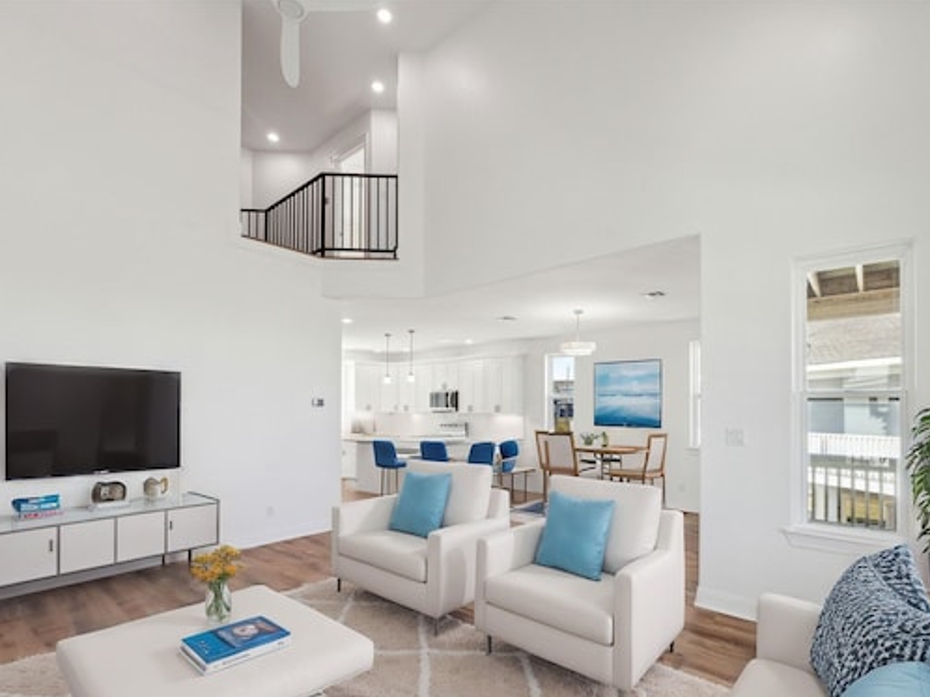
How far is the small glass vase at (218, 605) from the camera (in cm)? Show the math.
Endpoints: (219, 580), (219, 624)
Real size ≈ 18.8 cm
Size in pixels = 624 - 580 = 44 px
Focal length ≈ 550 px
Distance = focal length * real size / size in pixels = 550 * 18.8 / 44 = 235.0 cm
